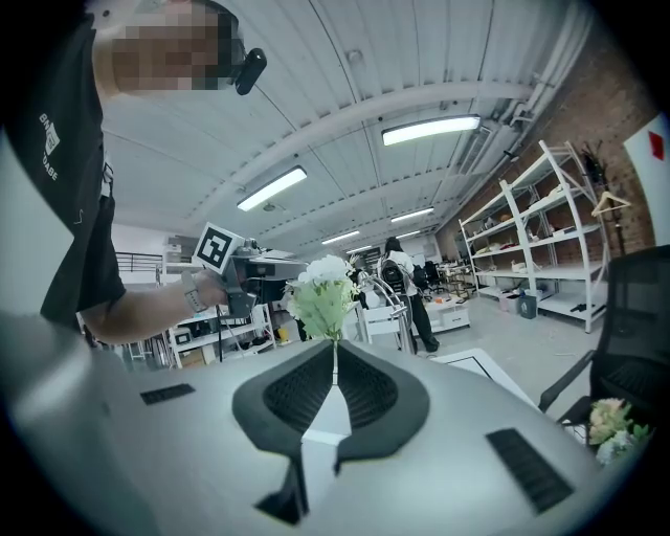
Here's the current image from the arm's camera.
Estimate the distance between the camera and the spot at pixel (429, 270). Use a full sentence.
The distance from the camera to the spot at pixel (429, 270) comes out to 4.77 metres.

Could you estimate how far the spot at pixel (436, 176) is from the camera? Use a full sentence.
The estimated depth of the spot at pixel (436, 176) from the camera is 2.65 metres.

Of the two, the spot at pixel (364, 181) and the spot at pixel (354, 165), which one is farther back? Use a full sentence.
From the camera's viewpoint, the farther of the spot at pixel (364, 181) and the spot at pixel (354, 165) is the spot at pixel (364, 181).

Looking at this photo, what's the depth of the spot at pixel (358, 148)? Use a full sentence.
The z-distance from the camera to the spot at pixel (358, 148) is 1.93 metres.

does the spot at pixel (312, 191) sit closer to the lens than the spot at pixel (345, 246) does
Yes

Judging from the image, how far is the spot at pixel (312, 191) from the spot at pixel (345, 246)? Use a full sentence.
Measured point to point, the spot at pixel (312, 191) and the spot at pixel (345, 246) are 2.68 metres apart.

